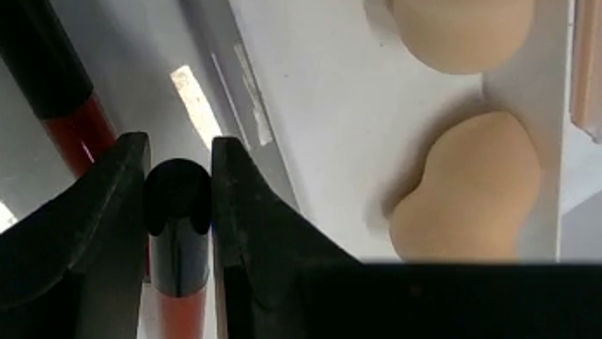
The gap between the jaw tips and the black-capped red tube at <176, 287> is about 31 mm.
